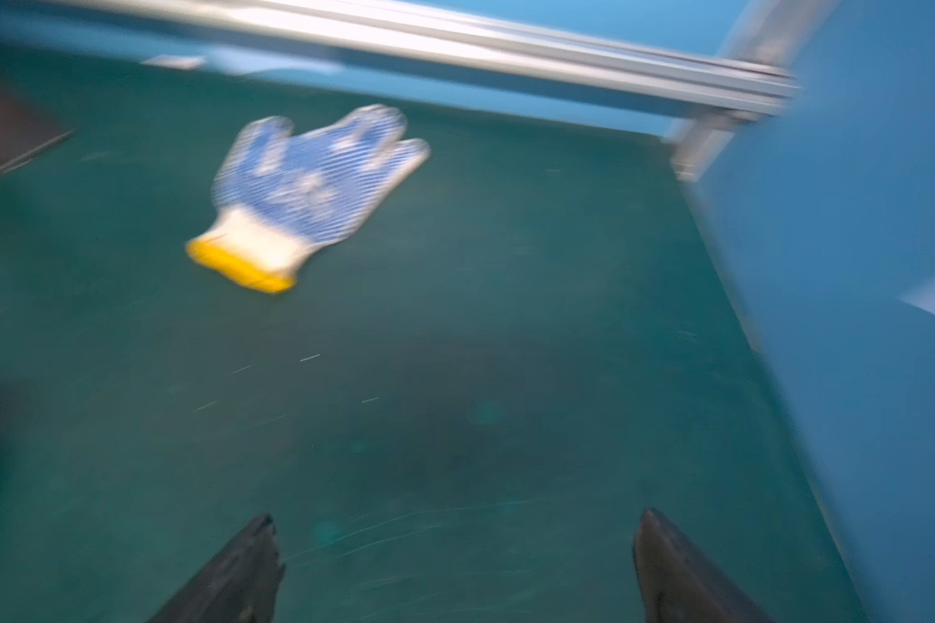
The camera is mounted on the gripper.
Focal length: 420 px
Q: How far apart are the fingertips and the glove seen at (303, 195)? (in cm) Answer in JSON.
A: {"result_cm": 30.9}
